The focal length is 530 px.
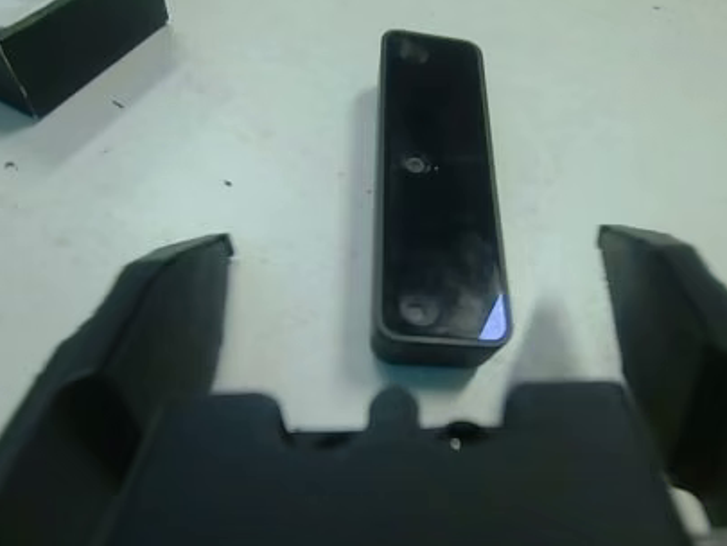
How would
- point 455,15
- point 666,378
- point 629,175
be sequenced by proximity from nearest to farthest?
point 666,378
point 629,175
point 455,15

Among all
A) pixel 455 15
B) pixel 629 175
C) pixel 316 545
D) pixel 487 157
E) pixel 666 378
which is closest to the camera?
pixel 316 545

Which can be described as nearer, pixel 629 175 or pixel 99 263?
pixel 99 263

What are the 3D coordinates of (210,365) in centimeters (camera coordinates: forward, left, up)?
(11.4, 3.1, -1.9)

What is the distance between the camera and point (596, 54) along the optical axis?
7.58 inches

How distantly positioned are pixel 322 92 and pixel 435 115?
0.143 ft

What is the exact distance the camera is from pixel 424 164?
131mm

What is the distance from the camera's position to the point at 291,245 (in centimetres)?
13.7

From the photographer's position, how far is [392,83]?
14.3cm

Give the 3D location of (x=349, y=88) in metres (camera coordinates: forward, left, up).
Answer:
(0.167, 0.004, 0.058)

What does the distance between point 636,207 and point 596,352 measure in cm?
5.4

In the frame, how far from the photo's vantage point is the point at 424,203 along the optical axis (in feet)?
0.410

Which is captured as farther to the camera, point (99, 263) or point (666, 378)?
point (99, 263)

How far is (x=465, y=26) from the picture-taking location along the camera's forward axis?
0.191 m

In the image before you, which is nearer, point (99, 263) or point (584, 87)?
point (99, 263)

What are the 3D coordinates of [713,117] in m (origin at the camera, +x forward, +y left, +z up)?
(0.183, -0.127, 0.057)

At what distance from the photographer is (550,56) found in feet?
0.617

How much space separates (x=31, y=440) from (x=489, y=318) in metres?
0.081

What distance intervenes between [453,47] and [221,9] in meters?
0.080

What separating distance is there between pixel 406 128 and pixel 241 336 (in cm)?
6.6

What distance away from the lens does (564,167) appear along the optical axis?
16.2 centimetres

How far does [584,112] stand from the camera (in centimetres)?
17.6

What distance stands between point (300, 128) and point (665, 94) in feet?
0.440
